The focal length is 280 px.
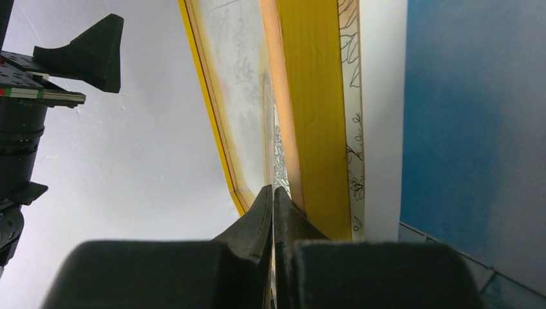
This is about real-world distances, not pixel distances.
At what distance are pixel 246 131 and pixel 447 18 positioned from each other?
22.2 cm

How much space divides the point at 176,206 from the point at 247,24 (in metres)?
0.51

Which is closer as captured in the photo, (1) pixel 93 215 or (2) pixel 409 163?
(2) pixel 409 163

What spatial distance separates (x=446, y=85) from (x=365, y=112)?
0.03m

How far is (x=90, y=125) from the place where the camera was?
1.522ft

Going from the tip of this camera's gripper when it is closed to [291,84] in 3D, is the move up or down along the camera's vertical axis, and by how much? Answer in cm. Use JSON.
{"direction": "up", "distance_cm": 4.1}

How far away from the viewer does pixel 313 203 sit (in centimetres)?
10.4

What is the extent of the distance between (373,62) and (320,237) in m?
0.05

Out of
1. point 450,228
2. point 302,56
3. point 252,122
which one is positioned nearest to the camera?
point 450,228

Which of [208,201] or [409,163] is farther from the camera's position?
[208,201]

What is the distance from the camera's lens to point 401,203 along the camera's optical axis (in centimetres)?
7.7

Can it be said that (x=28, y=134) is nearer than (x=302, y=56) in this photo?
No

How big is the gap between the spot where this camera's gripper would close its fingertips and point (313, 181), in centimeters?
5.1

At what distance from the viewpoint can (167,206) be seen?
59.2 cm

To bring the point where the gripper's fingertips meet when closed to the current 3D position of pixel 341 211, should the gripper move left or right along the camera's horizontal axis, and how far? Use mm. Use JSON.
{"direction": "right", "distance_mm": 27}

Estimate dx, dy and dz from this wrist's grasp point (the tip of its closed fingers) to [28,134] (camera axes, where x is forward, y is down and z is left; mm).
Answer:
(111, -40, 234)

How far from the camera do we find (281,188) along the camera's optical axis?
135mm

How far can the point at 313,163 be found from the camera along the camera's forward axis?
3.87 inches

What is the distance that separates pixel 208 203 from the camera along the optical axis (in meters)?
0.63

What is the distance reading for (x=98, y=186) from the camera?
1.695 ft

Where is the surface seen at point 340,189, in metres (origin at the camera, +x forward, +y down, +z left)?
(0.106, 0.012, -0.025)

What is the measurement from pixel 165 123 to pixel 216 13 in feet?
1.02

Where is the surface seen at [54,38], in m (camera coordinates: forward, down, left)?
(0.395, -0.171, 0.318)

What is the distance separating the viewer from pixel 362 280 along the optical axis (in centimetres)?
3.1

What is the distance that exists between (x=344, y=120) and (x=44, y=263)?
692 millimetres

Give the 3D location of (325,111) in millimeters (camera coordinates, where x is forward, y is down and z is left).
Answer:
(93, -15, -17)

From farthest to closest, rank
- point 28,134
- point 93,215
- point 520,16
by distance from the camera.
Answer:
1. point 93,215
2. point 28,134
3. point 520,16
